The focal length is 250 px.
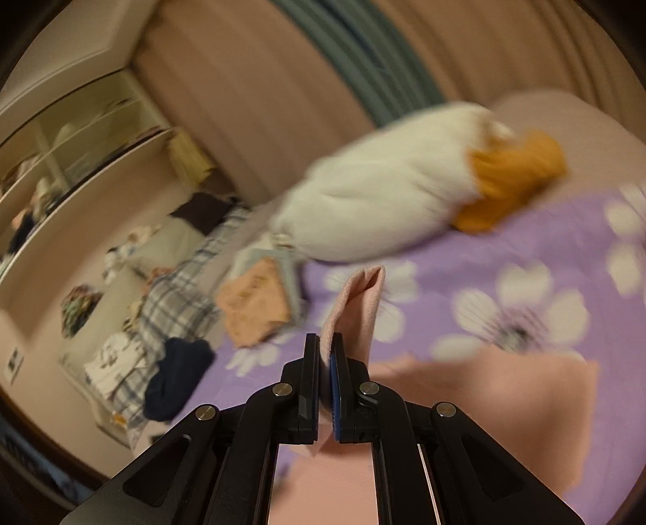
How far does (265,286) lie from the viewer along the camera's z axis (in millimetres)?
616

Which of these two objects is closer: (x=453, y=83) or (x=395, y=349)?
(x=395, y=349)

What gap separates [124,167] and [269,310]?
139.7 cm

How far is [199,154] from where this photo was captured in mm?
1263

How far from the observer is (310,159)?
1.225m

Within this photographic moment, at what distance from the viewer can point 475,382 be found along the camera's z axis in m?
0.247

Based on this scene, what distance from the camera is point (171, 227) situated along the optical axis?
4.098 feet

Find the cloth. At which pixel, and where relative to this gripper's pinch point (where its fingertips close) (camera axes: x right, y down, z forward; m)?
(505,404), offset (0.206, 0.107, 0.069)

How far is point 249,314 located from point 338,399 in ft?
1.985

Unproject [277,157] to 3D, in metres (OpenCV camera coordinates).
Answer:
(-0.249, -0.674, 1.271)

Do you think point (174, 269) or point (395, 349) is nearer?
point (395, 349)

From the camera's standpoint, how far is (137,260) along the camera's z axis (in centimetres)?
110.8

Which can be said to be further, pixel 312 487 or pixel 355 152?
pixel 355 152

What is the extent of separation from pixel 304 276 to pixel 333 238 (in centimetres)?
18.9

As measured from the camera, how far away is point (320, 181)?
452 millimetres

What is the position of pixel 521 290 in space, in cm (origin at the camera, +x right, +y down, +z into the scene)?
(29.5, 2.0, 28.3)

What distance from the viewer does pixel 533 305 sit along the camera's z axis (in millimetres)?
256

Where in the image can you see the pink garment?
(355, 307)

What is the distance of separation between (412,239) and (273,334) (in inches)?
16.31
